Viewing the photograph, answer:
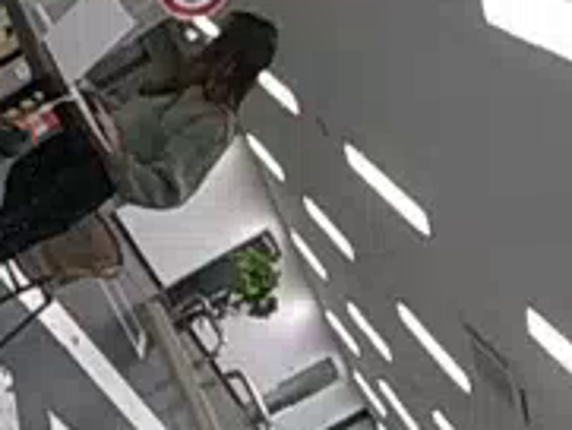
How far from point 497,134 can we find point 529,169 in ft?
0.800

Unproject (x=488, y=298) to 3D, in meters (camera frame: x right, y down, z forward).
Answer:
(1.341, 0.582, 4.993)

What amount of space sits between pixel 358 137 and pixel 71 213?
3.810 m

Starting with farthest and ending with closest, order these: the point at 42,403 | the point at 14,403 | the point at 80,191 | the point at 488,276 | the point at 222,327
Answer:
the point at 222,327
the point at 488,276
the point at 42,403
the point at 14,403
the point at 80,191

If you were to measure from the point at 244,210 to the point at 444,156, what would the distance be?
3.856 metres

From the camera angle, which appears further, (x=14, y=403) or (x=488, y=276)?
(x=488, y=276)

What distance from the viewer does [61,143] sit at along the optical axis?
6.715 feet

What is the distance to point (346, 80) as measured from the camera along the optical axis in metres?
5.219

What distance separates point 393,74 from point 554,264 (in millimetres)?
1480

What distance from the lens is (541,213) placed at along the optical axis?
12.887 feet

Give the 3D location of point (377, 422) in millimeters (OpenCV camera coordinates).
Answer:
(1013, 2387, 8081)

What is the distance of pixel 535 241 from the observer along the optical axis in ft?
13.484

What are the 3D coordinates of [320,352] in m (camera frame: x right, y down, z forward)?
(0.376, 1.640, 8.293)

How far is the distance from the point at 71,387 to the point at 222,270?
4407 millimetres

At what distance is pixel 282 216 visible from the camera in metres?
8.232

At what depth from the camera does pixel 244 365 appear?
8104 millimetres

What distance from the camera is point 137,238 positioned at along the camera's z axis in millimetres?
7711

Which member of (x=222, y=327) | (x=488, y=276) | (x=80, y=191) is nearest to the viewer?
(x=80, y=191)

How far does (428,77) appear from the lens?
421.3 centimetres

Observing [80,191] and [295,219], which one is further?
[295,219]

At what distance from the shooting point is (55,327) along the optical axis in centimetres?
414.3

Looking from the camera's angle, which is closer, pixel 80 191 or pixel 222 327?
pixel 80 191

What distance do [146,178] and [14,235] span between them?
43.1cm
